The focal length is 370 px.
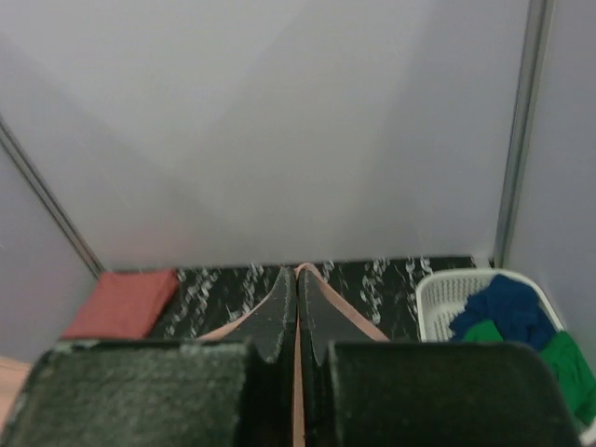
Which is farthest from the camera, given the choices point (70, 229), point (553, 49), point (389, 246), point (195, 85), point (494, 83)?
point (70, 229)

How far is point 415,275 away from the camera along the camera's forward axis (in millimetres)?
922

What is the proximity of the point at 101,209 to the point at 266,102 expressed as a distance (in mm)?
602

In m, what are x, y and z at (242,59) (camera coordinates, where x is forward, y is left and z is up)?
(0.732, 0.119, 0.340)

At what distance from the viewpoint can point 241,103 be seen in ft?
2.59

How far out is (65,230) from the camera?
1066 millimetres

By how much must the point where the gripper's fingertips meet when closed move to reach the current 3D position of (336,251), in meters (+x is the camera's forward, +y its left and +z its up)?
(0.862, -0.098, -0.048)

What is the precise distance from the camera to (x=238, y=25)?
69.5cm

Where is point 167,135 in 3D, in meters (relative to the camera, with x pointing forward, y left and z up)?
(0.862, 0.319, 0.218)

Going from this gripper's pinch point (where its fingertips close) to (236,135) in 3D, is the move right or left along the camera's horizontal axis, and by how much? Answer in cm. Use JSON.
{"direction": "left", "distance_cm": 14.9}

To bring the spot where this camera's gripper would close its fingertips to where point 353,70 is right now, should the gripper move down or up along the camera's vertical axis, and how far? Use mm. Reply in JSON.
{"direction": "up", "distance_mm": 330}

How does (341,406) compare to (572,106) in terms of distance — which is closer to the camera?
(341,406)

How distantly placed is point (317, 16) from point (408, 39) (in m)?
0.17

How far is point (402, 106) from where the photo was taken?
74.5cm

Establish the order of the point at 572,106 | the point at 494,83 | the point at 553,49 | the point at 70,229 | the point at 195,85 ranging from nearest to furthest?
the point at 572,106 < the point at 553,49 < the point at 494,83 < the point at 195,85 < the point at 70,229

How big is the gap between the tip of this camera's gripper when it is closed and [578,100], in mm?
608

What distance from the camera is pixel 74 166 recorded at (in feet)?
3.13

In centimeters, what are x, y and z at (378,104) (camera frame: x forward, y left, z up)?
(74.9, -15.8, 25.3)

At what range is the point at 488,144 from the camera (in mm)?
767

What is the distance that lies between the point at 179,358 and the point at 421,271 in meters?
0.95

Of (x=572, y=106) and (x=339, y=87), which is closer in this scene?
(x=572, y=106)

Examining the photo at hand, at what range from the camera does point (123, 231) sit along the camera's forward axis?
1077 millimetres

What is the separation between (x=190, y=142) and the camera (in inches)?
34.07

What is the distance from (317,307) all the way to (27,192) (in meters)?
1.14

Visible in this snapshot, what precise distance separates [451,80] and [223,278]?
75.7cm

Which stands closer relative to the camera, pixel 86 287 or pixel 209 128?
pixel 209 128

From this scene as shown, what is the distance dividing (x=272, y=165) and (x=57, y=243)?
2.258ft
